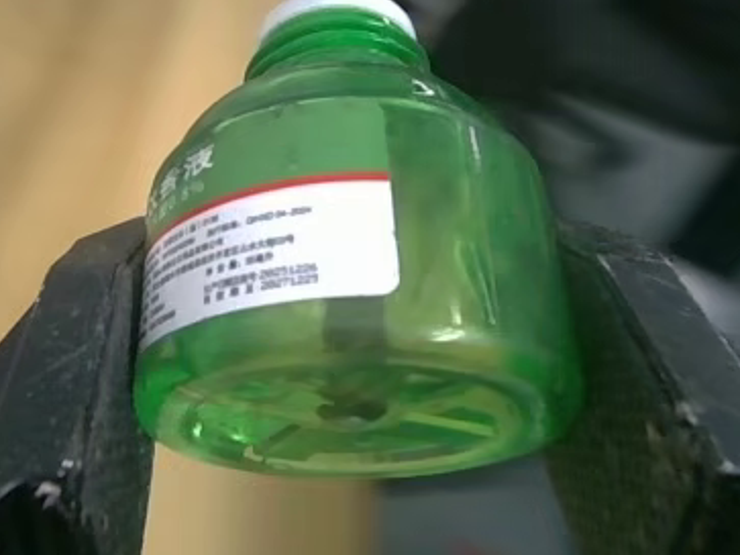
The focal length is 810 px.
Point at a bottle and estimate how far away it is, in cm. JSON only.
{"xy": [351, 278], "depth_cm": 6.4}
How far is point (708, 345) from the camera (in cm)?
6.4
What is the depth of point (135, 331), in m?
0.077
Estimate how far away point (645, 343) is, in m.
0.065
